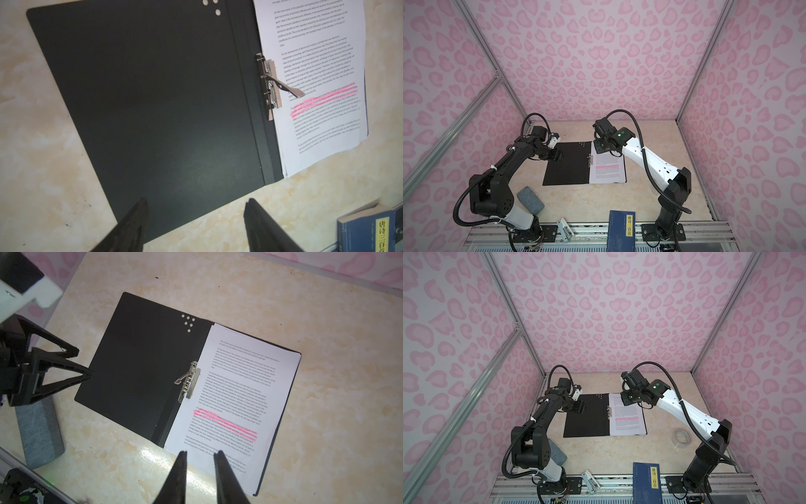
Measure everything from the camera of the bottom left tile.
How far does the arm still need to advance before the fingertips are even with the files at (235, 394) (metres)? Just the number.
0.212

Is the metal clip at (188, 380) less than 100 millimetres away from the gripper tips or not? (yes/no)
No.

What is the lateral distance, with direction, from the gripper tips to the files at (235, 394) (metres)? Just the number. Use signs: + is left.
-0.084

